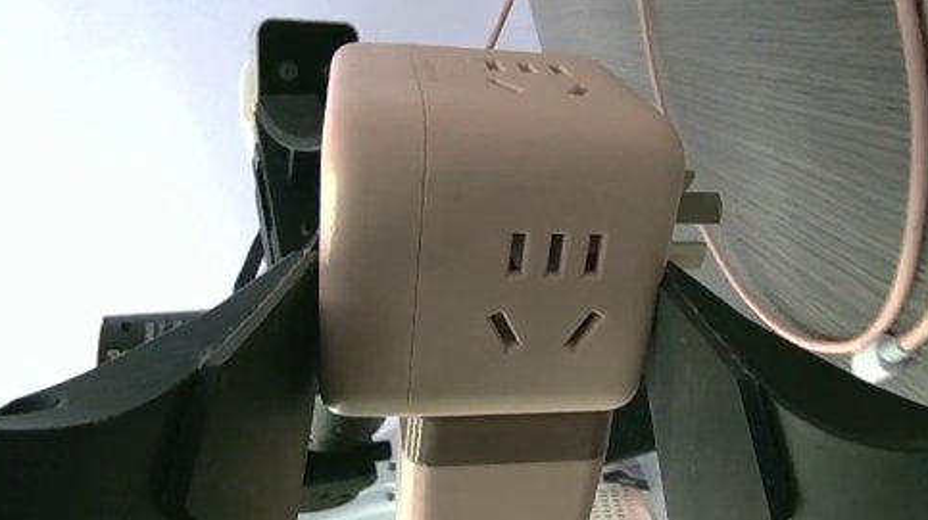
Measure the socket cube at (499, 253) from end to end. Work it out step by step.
Real size ≈ 6.6 cm
Opposite edges: (496, 413), (505, 52)
Apparent size = √((505 − 496)² + (413 − 52)²) = 361 px
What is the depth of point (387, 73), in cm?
12.9
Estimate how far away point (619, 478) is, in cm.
84.4
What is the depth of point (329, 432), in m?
0.32
